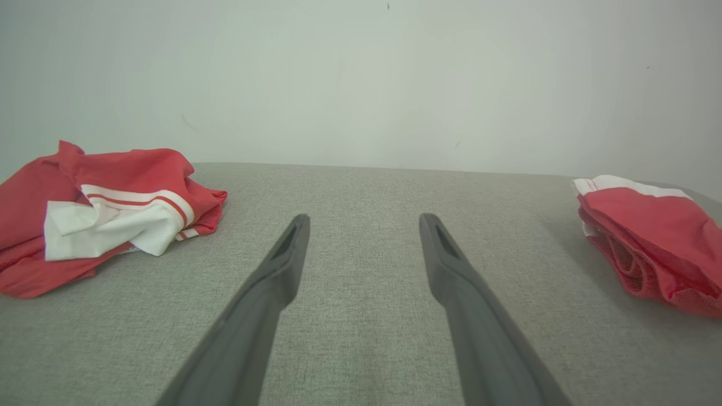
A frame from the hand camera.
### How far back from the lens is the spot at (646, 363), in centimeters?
18.6 cm.

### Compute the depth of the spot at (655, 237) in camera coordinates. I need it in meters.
0.215 m.

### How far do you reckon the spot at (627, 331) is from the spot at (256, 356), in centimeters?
28.5 cm.

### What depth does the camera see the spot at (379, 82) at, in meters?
0.541 m.

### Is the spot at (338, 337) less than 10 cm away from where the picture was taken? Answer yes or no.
No.

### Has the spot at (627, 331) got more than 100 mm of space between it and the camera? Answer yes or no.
Yes.

